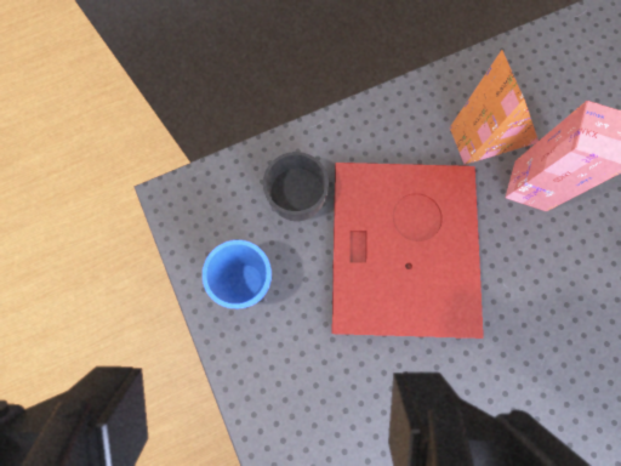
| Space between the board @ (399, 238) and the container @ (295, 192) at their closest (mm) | 9 mm |
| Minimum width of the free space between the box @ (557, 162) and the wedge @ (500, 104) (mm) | 12 mm |
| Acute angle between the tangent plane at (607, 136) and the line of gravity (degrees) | 90° |
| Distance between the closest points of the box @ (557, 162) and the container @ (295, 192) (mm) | 179 mm |
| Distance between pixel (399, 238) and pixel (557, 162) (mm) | 148 mm |
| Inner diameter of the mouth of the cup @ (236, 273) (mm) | 51 mm |
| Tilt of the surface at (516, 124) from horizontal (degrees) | 90° |
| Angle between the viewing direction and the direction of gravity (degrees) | 12° |
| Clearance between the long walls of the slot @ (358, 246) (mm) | 16 mm |
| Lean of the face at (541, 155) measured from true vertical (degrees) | 0° |
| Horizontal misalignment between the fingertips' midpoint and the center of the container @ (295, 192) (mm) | 155 mm |
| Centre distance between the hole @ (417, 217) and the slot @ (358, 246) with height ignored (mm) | 65 mm |
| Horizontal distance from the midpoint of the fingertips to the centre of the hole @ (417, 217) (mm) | 171 mm |
